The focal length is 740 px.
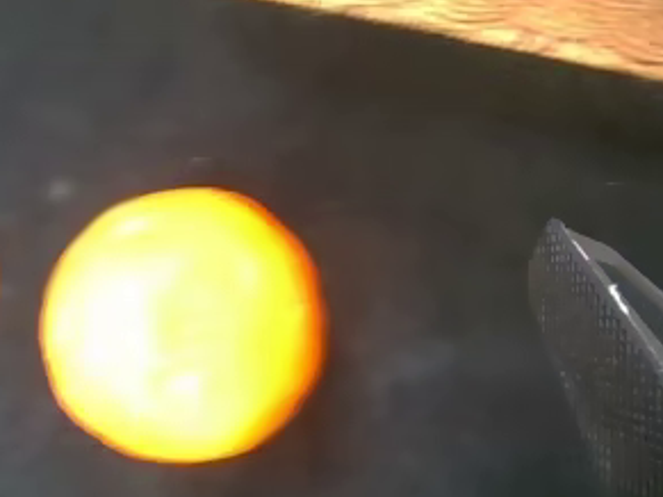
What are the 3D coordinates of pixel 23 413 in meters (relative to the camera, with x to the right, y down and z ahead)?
(-0.097, 0.052, 0.220)

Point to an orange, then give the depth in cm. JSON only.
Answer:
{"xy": [183, 324], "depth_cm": 16.3}

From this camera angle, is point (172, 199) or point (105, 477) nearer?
point (172, 199)

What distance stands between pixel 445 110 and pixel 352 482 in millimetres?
121

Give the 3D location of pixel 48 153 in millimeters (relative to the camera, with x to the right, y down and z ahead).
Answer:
(-90, -30, 227)

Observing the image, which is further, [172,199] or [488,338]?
[488,338]

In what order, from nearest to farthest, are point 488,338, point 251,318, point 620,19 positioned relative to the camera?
point 251,318 < point 620,19 < point 488,338

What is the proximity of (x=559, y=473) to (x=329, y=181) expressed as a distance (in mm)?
116

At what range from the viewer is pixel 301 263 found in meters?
0.184

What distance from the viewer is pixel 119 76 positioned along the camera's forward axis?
0.232 metres

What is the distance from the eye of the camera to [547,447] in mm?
243

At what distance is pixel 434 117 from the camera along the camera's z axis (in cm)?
24.5

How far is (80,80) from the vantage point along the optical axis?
23.0 centimetres

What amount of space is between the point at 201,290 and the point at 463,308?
105mm

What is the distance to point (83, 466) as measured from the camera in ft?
0.727

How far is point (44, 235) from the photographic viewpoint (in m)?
0.225

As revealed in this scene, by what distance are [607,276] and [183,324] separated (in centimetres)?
8.7

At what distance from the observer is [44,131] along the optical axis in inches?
8.94
